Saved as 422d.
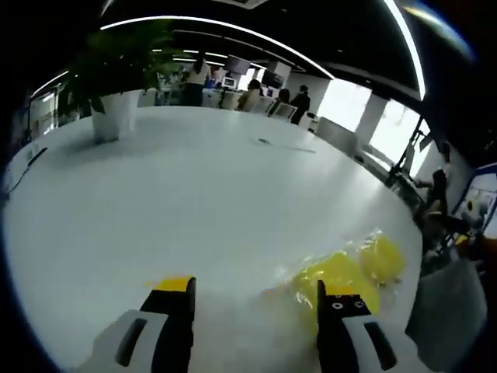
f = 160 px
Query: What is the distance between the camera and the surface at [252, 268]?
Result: 16 cm
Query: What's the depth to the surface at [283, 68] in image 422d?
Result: 456 cm
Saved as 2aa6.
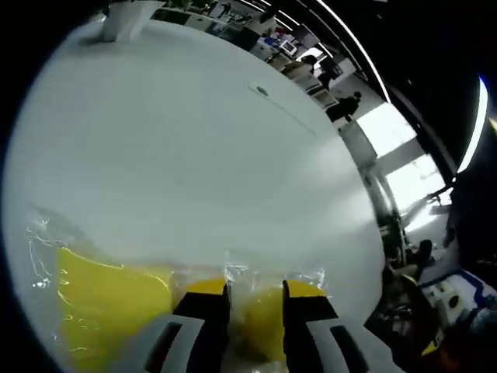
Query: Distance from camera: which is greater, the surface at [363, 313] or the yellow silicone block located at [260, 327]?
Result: the surface at [363, 313]
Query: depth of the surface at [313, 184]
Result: 30 cm
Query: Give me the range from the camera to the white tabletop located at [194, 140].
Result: 16 cm
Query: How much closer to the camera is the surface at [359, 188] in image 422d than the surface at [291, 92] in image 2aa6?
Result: 11 cm
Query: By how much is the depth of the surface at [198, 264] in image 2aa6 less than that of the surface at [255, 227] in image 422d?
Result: 9 cm
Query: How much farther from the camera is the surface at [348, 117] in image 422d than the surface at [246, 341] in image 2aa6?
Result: 391 cm
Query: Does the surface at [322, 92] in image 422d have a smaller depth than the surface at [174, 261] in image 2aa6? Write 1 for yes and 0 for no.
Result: 0
